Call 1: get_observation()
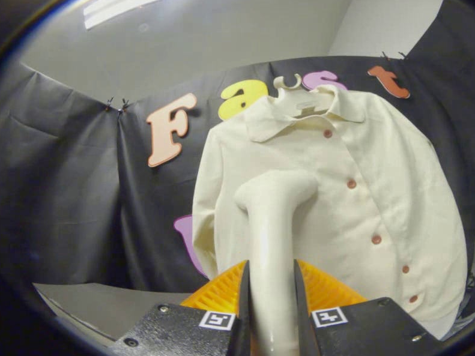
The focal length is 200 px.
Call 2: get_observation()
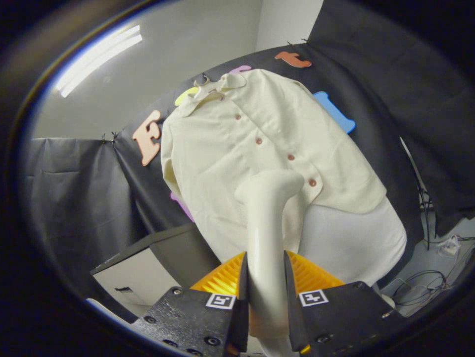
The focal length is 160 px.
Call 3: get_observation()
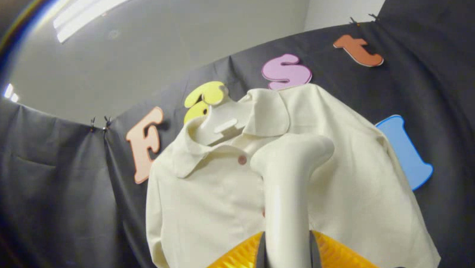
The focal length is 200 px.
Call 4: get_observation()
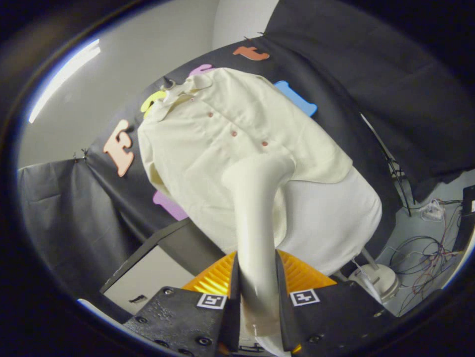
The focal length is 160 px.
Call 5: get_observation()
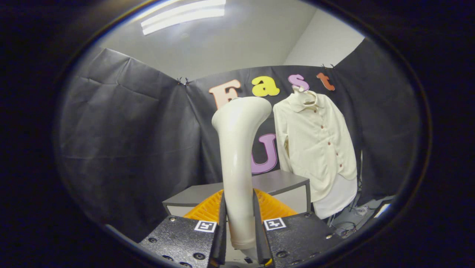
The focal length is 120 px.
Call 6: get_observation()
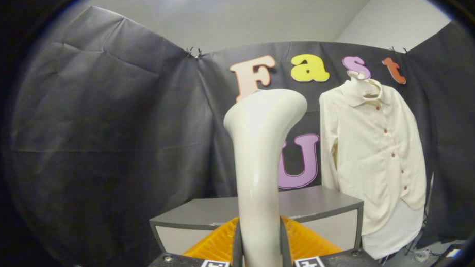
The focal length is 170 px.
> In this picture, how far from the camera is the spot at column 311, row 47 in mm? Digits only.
934
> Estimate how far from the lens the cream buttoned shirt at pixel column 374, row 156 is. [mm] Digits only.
405
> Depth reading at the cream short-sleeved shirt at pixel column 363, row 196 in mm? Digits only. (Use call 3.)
208
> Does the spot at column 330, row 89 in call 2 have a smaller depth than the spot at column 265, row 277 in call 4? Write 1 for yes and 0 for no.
0
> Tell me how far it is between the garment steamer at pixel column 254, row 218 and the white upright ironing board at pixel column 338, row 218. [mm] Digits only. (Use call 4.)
286
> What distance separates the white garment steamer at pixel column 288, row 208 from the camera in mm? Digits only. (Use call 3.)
117
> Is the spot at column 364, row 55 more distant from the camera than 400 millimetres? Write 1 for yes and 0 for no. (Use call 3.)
1
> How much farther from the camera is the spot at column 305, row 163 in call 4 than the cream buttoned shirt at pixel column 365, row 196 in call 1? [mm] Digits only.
110
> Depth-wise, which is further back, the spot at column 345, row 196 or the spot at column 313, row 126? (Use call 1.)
spot at column 313, row 126
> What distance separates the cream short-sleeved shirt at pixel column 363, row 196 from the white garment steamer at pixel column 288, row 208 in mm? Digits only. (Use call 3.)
165
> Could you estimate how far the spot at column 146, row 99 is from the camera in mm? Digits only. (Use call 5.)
493
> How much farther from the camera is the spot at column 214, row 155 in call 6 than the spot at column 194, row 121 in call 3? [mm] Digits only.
423
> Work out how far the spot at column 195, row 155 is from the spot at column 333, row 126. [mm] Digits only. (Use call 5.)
826
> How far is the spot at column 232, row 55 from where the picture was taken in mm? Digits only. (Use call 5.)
1750
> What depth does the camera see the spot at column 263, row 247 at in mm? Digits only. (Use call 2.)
115
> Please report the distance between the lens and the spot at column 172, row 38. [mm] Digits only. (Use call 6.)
1723
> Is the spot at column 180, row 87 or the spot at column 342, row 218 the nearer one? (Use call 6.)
spot at column 342, row 218
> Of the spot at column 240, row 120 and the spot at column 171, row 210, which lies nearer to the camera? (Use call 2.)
spot at column 240, row 120
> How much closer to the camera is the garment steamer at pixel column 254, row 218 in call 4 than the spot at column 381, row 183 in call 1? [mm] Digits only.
106
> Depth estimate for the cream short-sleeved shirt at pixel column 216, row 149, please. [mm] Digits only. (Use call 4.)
384
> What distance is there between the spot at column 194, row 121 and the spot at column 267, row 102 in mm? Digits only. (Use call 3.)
152
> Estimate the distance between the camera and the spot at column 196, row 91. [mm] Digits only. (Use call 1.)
850
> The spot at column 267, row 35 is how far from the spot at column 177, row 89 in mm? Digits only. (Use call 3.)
1796
